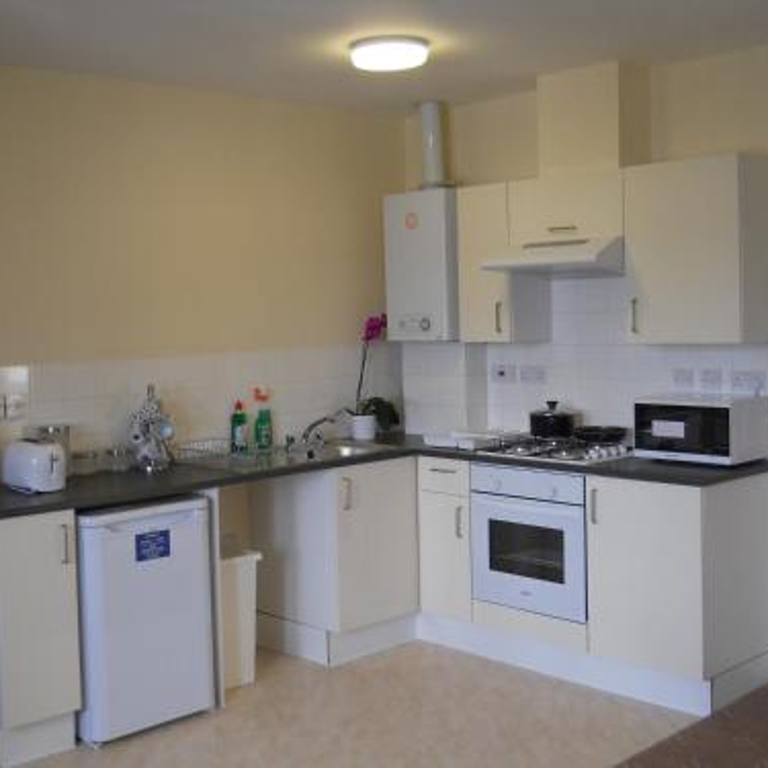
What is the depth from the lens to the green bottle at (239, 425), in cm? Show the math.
Opposite edges: (239, 399), (238, 452)
Physical span across the line of sight ≈ 23.6 cm
Span in the image = √((239 − 238)² + (452 − 399)²) = 53 px
Focal length ≈ 1100 px
Depth = focal length × physical span / span in the image = 1100 × 23.6 / 53 = 489.8 cm
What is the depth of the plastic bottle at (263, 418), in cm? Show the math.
Opposite edges: (263, 387), (262, 450)
Physical span across the line of sight ≈ 28.3 cm
Span in the image = √((263 − 262)² + (450 − 387)²) = 63 px
Depth = focal length × physical span / span in the image = 1100 × 28.3 / 63 = 494.1 cm
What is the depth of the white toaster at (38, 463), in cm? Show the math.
Opposite edges: (1, 465), (67, 465)
Physical span across the line of sight ≈ 23.2 cm
Span in the image = 67 − 1 = 66 px
Depth = focal length × physical span / span in the image = 1100 × 23.2 / 66 = 386.7 cm
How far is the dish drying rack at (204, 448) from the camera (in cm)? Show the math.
Opposite edges: (172, 451), (229, 445)
Physical span across the line of sight ≈ 24.7 cm
Span in the image = √((229 − 172)² + (451 − 445)²) = 57 px
Depth = focal length × physical span / span in the image = 1100 × 24.7 / 57 = 476.7 cm
